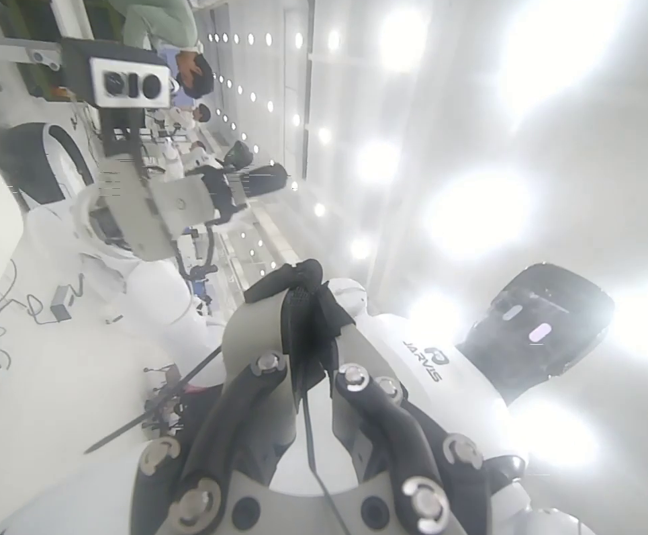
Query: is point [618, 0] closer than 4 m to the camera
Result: Yes.
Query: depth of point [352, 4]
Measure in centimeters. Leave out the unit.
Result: 460
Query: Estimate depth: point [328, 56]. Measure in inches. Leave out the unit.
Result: 204
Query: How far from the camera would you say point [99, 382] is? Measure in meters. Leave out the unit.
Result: 2.23
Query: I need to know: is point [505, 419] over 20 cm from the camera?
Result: Yes.
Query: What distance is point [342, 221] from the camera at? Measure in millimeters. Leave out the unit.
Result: 5586
